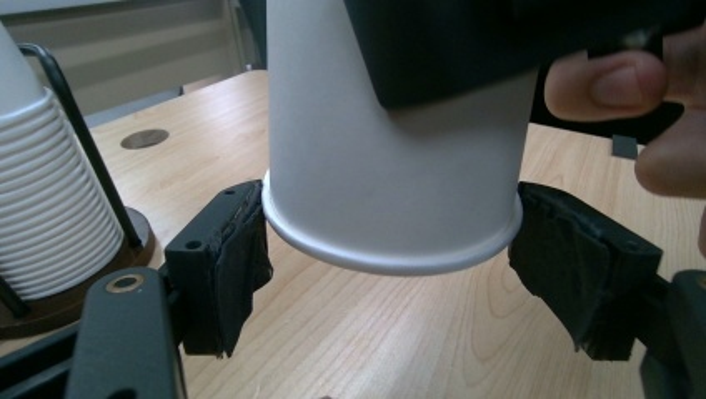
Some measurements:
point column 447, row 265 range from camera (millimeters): 72
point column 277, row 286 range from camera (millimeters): 220
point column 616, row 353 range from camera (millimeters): 75
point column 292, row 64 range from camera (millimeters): 66
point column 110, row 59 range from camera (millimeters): 1341
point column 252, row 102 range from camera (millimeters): 478
